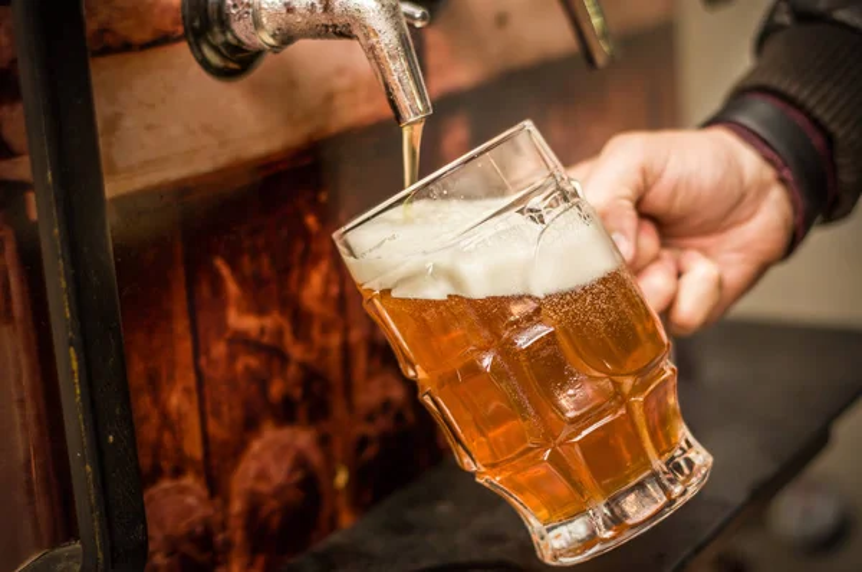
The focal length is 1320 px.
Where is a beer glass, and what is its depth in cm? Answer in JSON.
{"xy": [532, 347], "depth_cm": 45.7}
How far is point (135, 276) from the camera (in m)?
0.491
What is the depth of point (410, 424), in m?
0.621
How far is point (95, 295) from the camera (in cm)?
43.4
